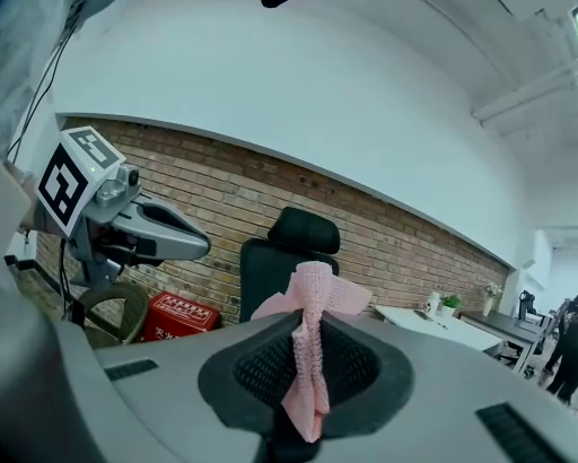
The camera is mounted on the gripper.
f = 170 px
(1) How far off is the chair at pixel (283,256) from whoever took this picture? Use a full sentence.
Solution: The distance between the lens and the chair at pixel (283,256) is 86.9 cm.
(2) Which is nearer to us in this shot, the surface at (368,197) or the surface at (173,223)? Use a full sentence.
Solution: Of the surface at (368,197) and the surface at (173,223), the lower depth value goes to the surface at (173,223).
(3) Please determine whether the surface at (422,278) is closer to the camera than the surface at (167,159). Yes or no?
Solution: No.
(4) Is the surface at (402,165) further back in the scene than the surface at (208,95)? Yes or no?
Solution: Yes.
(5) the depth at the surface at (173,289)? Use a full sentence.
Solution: From the viewpoint of this photo, the surface at (173,289) is 91.5 cm away.
